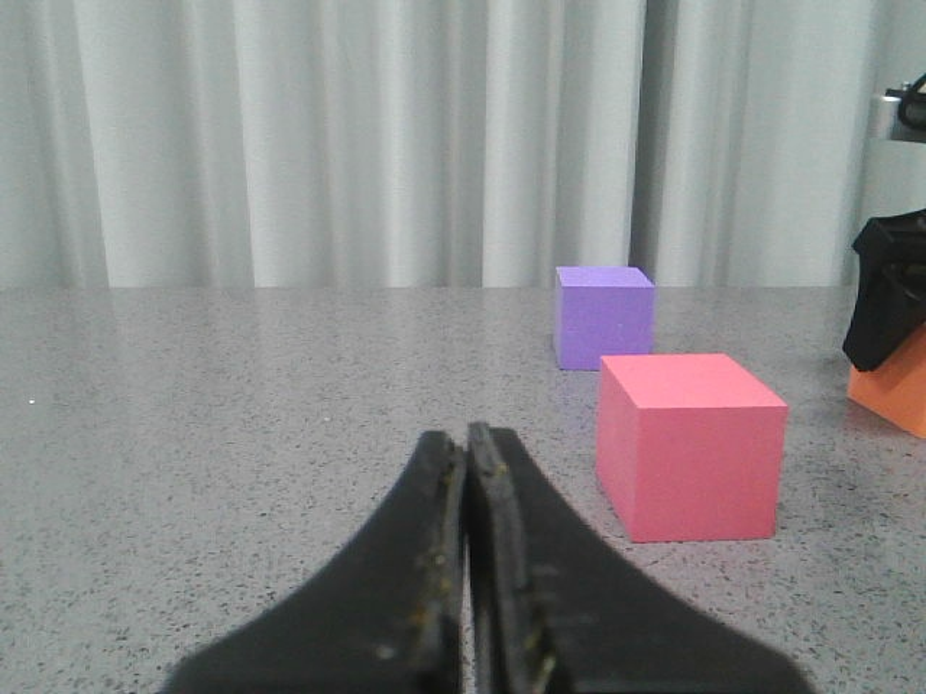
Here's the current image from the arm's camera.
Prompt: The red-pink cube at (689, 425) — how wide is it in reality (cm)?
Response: Side to side, the width of the red-pink cube at (689, 425) is about 8.3 centimeters.

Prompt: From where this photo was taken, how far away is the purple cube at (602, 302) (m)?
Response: In this image, the depth of the purple cube at (602, 302) is roughly 0.475 meters.

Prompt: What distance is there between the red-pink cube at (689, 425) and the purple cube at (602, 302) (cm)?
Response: The segment joining the red-pink cube at (689, 425) and the purple cube at (602, 302) has a length of 19.8 centimeters.

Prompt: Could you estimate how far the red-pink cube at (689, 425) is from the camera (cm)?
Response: Along the camera's viewing axis, the red-pink cube at (689, 425) is 28.4 centimeters out.

